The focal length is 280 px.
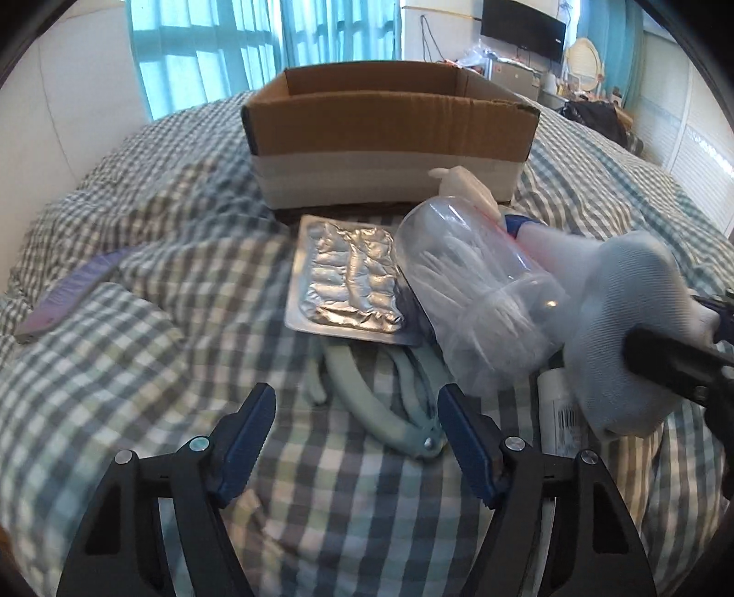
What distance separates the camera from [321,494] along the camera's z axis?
10.5cm

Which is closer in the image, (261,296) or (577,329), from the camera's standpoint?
(577,329)

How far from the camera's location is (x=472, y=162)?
175mm

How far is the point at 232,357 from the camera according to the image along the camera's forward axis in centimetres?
15.2

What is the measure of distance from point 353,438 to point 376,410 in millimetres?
17

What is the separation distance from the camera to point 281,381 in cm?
14.0

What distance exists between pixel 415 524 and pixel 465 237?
0.12 m

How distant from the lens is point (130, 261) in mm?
193

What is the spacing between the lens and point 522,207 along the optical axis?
230 millimetres

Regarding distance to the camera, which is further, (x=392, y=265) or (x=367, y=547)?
(x=392, y=265)

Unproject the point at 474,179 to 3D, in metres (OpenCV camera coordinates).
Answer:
(0.078, -0.089, 0.160)

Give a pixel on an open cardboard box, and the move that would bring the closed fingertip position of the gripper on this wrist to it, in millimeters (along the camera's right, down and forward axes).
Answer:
(390,124), offset (22, -157, 20)

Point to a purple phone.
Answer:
(64,298)

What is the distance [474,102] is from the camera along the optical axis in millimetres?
135

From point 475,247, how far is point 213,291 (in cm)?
16.2

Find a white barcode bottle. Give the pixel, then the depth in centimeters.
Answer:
[560, 413], 9.9 centimeters

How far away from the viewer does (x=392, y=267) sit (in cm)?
15.5

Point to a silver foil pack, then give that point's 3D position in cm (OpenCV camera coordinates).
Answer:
(349, 284), at (-0.3, -1.5, 14.4)

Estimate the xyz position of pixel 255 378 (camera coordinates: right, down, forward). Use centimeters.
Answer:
(-5.4, 3.5, 14.4)

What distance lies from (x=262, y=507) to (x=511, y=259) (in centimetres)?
15.0

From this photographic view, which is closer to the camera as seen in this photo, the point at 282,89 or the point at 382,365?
the point at 382,365
